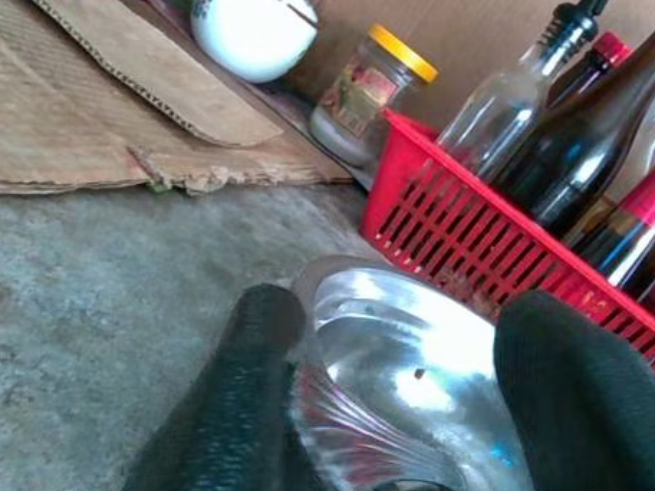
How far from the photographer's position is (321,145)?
55.1cm

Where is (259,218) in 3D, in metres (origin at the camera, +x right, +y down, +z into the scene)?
(-0.037, -0.015, 0.326)

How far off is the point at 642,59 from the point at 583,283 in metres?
0.163

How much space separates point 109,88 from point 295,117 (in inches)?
10.39

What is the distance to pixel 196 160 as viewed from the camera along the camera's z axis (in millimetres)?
305

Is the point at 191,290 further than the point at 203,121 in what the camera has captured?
No

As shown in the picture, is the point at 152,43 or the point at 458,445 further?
the point at 152,43

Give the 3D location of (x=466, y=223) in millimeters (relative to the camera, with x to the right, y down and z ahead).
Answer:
(90, -14, 375)

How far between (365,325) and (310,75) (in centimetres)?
48.3

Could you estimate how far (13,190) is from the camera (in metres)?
0.198

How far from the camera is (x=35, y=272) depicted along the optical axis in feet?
0.588

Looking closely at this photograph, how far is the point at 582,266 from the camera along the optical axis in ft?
1.120

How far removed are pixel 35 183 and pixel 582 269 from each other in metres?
0.287

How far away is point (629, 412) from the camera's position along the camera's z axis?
64 mm

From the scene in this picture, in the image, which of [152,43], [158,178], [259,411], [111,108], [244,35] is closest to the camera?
[259,411]

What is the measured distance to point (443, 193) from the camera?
376 millimetres

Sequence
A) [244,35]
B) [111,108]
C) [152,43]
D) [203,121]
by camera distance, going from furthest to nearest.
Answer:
[244,35] → [152,43] → [203,121] → [111,108]

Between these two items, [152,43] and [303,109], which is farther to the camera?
[303,109]

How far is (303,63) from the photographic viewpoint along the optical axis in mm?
642

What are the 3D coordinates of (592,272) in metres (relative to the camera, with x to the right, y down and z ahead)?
(0.159, 0.016, 0.342)

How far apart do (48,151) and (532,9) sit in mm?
478

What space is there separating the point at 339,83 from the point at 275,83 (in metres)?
0.117

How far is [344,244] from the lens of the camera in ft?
1.240
